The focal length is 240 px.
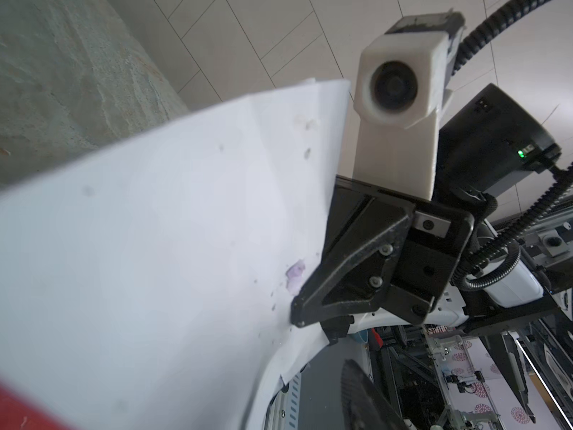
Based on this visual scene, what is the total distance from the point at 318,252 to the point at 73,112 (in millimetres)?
380

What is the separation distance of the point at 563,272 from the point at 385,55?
2.218 ft

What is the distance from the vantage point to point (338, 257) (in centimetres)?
11.4

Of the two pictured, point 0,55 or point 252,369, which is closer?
point 252,369

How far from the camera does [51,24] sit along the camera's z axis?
33.6cm

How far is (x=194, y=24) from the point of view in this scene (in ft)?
1.680

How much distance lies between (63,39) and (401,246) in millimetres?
495

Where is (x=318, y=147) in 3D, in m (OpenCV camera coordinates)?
(0.009, -0.017, 0.068)

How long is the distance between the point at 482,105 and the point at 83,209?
0.767 ft

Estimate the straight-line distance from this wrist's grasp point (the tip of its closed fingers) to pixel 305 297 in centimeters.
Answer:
2.7

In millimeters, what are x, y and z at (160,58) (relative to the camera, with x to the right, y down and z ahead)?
(-281, -323, 550)

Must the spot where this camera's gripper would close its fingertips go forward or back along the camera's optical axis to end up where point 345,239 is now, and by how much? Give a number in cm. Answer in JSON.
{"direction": "forward", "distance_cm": 3.0}

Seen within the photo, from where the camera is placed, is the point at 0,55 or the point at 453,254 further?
the point at 0,55

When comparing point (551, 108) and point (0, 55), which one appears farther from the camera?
point (551, 108)

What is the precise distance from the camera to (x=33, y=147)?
0.843 ft

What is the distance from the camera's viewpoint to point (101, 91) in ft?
1.178

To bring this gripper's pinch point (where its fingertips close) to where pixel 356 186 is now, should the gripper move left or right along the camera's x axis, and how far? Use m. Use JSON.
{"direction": "right", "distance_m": 0.046}

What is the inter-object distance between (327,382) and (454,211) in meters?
0.555

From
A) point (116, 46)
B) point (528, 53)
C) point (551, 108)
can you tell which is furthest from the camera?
point (551, 108)

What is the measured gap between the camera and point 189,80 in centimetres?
56.7

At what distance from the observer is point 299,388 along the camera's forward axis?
1.476 ft

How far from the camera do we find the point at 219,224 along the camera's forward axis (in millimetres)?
46

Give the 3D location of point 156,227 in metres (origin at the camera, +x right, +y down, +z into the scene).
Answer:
(-0.021, 0.002, 0.039)

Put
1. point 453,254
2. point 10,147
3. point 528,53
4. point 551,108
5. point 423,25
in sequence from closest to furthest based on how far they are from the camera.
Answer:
1. point 423,25
2. point 453,254
3. point 10,147
4. point 528,53
5. point 551,108

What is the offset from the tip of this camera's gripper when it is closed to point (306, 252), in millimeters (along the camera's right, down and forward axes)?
(10, -42, 4)

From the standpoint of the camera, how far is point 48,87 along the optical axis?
297 mm

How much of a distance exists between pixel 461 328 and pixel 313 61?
54.3cm
